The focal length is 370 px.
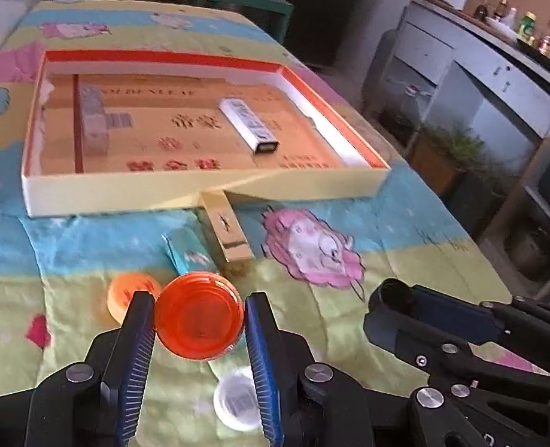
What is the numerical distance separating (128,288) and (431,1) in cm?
157.0

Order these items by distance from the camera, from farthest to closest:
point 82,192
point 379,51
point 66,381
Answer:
point 379,51, point 82,192, point 66,381

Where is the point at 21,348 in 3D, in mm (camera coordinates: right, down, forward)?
(-120, 64, 141)

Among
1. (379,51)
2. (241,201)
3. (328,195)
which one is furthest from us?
(379,51)

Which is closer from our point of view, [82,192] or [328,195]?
[82,192]

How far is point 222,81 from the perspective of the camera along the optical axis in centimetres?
43.0

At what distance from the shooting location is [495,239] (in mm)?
1237

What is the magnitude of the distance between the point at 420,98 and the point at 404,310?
1626mm

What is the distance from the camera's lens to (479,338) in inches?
6.41

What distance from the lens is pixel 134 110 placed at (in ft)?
1.039

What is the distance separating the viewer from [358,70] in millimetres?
2348

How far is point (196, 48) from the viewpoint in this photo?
0.515 meters

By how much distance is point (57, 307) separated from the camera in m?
0.166

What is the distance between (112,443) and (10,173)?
0.775 ft

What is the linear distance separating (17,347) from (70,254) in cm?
6.7

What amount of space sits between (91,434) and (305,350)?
56 mm

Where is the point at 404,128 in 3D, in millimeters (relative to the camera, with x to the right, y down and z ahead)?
(613, -425, 1607)

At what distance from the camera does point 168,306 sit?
116 millimetres

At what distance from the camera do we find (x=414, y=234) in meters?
0.330

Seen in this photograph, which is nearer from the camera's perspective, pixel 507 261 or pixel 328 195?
pixel 328 195

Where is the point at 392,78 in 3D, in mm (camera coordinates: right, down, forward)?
(579, -661, 1590)

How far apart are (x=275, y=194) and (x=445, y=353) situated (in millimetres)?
184

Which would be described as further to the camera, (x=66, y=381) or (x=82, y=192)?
(x=82, y=192)
